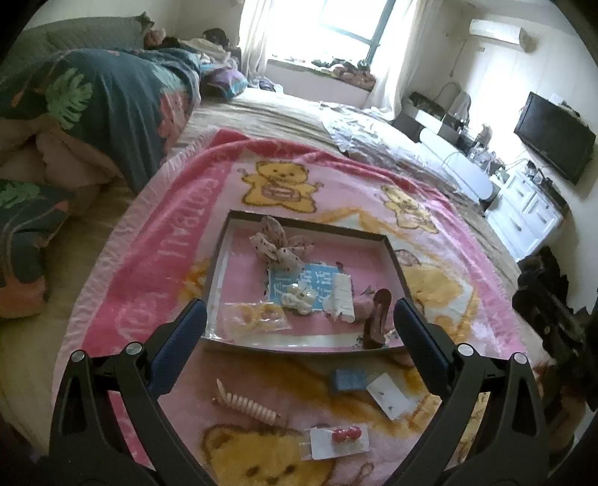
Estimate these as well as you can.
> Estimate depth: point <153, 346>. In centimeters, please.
6.6 cm
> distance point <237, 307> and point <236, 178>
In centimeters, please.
32.4 cm
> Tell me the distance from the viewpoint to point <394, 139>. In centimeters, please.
125.7 cm
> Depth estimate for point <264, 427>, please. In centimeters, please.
18.5 cm
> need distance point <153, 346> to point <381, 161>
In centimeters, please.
88.2 cm
